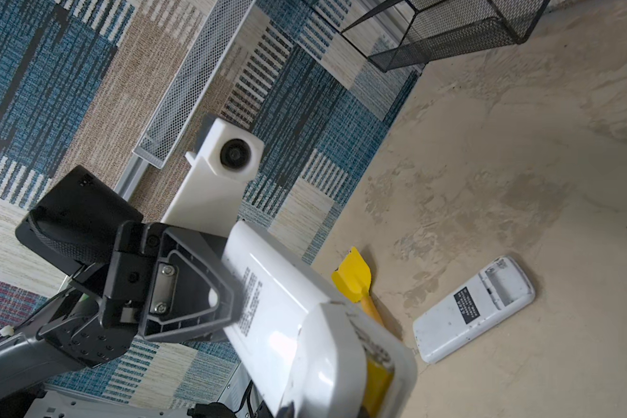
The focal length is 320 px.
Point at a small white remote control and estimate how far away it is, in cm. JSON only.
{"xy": [498, 291], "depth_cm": 32.2}
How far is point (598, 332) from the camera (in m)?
0.255
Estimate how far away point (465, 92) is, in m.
0.535
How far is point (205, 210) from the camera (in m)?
0.230
